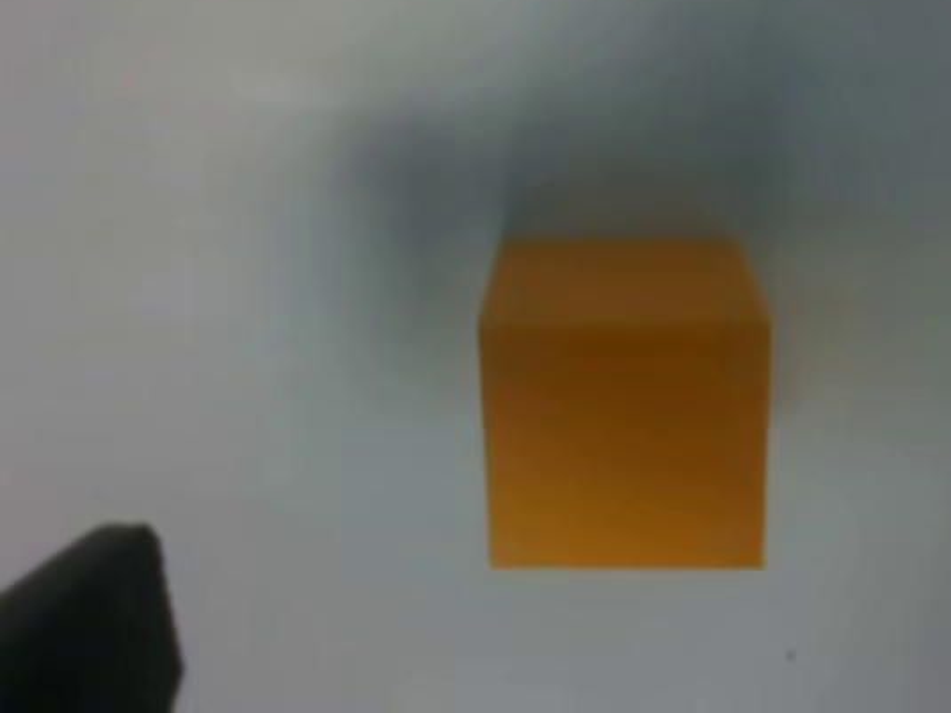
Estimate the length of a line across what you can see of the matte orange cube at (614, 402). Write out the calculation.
Actual span ≈ 3.9 cm
Edges: (482, 402), (768, 402)
Span in pixels = 768 - 482 = 286 px
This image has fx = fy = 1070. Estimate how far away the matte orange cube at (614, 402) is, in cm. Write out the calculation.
Distance = focal length × actual span / span in pixels = 1070 × 3.9 / 286 = 14.6 cm
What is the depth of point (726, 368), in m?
0.145
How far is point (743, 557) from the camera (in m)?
0.154
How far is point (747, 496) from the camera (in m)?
0.151
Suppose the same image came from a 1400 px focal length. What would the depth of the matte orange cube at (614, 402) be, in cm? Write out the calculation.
Distance = focal length × actual span / span in pixels = 1400 × 3.9 / 286 = 19.1 cm
